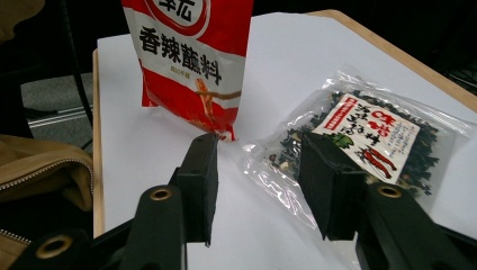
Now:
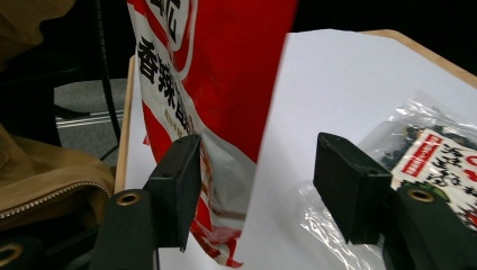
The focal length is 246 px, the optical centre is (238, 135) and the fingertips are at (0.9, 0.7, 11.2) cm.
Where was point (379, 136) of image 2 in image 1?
[310, 102]
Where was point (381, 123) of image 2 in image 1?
[314, 91]
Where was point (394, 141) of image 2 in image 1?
[321, 105]
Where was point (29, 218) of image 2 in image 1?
[25, 191]
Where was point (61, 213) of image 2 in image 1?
[50, 188]
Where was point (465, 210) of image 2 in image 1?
[363, 150]
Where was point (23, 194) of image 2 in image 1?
[16, 171]
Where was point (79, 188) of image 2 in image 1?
[64, 164]
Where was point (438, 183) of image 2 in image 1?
[347, 133]
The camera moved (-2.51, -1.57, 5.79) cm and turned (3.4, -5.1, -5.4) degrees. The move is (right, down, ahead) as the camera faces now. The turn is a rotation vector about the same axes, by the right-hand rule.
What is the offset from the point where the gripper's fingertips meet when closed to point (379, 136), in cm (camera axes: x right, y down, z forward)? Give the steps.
Match in image 1: (310, 102)
Lens distortion: small
Corrected for the turn = (310, 102) rotated by (-3.4, 5.1, 5.4) degrees = (336, 124)
Disparity in x = 336 − 379 = -43 px
Pixels from centre = 336 − 238 = 98 px
Depth = (focal length × move right − pixels from centre × move ahead) / disparity = (246 × (-2.51) − 98 × 5.79) / (-43) = (-617.46 − 567.42) / (-43) = -1184.88 / (-43) = 27.6 cm
Right of the camera ≈ 16.0 cm
Down from the camera ≈ 0.2 cm
Offset = (right, down, depth) − fingertips = (16.0, 0.2, 27.6) − (0.9, 0.7, 11.2) = (15.1, -0.5, 16.4) cm
Between the fingers? no
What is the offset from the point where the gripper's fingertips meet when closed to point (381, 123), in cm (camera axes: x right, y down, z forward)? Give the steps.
Match in image 1: (314, 91)
Lens distortion: small
Corrected for the turn = (314, 91) rotated by (-3.4, 5.1, 5.4) degrees = (341, 113)
Disparity in x = 341 − 381 = -40 px
Pixels from centre = 341 − 238 = 103 px
Depth = (focal length × move right − pixels from centre × move ahead) / disparity = (246 × (-2.51) − 103 × 5.79) / (-40) = (-617.46 − 596.37) / (-40) = -1213.83 / (-40) = 30.3 cm
Right of the camera ≈ 17.9 cm
Down from the camera ≈ -1.5 cm
Offset = (right, down, depth) − fingertips = (17.9, -1.5, 30.3) − (0.9, 0.7, 11.2) = (17.0, -2.2, 19.1) cm
Between the fingers? no
